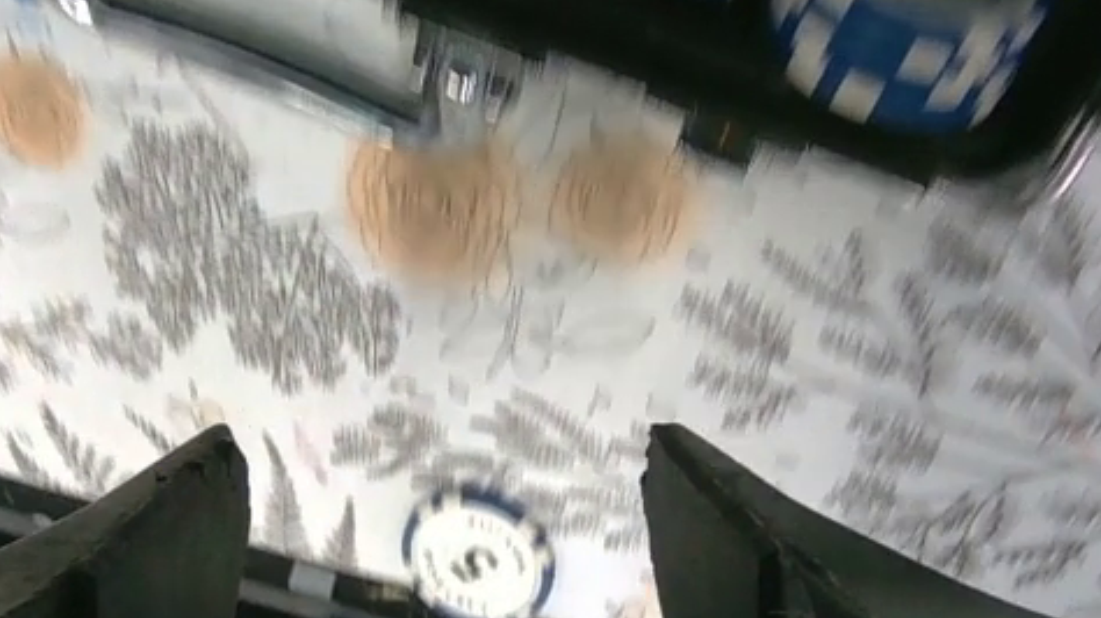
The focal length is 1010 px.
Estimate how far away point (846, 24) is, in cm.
14.4
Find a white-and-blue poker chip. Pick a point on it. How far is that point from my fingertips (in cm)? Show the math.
Where the fingertips would meet: pixel (445, 449), depth ≈ 14.9 cm
White-and-blue poker chip: pixel (479, 558), depth ≈ 25.9 cm
Forward = object depth − fingertip depth = 25.9 − 14.9 = 11.0 cm
Right of the fingertips ≈ 0.8 cm
Down from the fingertips ≈ 4.2 cm
Distance = √(forward² + right² + down²) = √(11.0² + 0.8² + 4.2²) = 11.8 cm
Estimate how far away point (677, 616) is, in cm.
12.6
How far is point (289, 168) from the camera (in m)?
0.23
